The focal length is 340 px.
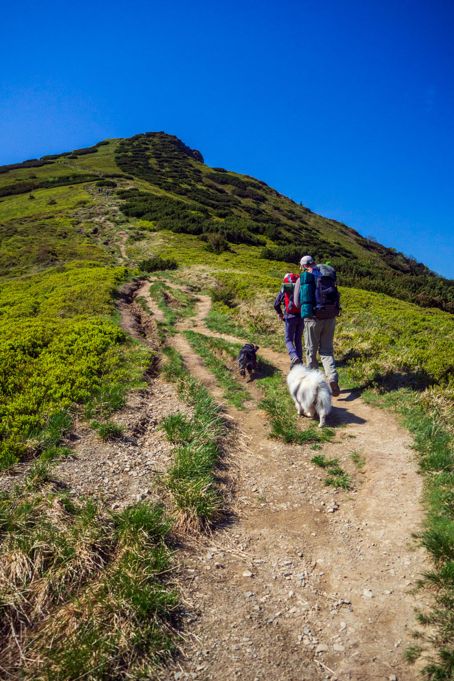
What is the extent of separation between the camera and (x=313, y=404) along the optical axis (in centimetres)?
631

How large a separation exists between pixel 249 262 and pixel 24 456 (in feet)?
76.1

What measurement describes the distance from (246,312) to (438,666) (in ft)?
37.7

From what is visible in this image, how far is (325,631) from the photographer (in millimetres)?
2924

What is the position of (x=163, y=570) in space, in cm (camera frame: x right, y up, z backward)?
(-62, -224, -334)

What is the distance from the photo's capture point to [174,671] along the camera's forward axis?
2.60 meters

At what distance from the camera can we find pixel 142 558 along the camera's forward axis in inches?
132

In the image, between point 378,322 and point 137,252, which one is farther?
point 137,252

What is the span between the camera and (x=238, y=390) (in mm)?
7719

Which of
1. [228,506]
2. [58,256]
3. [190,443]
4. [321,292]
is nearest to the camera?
[228,506]

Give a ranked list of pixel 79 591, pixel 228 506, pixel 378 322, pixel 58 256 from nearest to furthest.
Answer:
1. pixel 79 591
2. pixel 228 506
3. pixel 378 322
4. pixel 58 256

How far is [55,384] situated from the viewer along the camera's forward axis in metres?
6.94

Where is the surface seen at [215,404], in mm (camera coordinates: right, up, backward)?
(-221, -1256, -6762)

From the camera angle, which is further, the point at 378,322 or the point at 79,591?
the point at 378,322

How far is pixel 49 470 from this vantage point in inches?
177

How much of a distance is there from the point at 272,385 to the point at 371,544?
441 centimetres

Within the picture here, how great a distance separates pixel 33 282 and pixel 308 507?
1877cm

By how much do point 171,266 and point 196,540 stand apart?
799 inches

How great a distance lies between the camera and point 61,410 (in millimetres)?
6105

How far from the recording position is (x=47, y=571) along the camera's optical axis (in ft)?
10.6

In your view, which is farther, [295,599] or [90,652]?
[295,599]

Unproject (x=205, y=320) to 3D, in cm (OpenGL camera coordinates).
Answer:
(-84, 79, -1322)

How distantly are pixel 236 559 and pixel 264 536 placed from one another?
470mm
